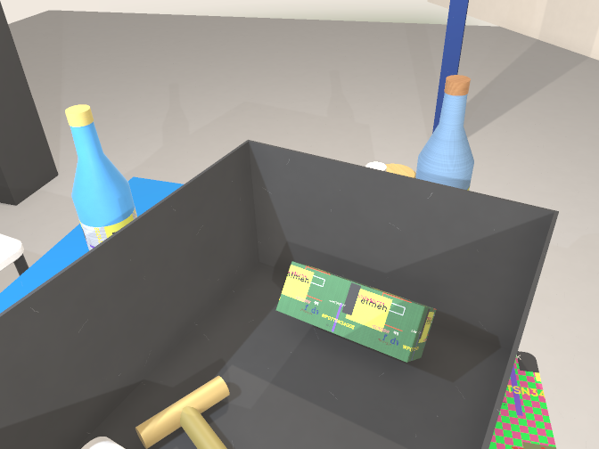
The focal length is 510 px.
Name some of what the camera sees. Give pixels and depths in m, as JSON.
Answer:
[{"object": "hammer", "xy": [187, 418], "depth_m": 0.575}, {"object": "box", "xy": [356, 312], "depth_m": 0.621}]

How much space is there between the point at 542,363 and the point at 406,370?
1.05m

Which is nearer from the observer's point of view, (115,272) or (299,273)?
(115,272)

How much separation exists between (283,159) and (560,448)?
1.10 m

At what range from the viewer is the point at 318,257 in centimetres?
76.6

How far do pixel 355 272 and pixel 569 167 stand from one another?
2.09 m

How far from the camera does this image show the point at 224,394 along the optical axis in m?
0.61

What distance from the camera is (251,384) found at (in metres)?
0.64

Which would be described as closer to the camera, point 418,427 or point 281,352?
point 418,427

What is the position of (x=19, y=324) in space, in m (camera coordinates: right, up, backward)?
(-0.257, -0.092, -0.462)

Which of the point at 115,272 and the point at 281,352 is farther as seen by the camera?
the point at 281,352

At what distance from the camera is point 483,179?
2.37 meters

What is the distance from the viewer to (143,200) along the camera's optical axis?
1013 millimetres

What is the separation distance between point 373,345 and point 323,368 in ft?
0.29

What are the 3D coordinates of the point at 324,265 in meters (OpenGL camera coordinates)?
(0.038, -0.062, -0.769)

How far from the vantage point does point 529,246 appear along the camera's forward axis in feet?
1.93

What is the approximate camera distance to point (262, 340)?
0.70 m

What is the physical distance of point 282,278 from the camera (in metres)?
0.81
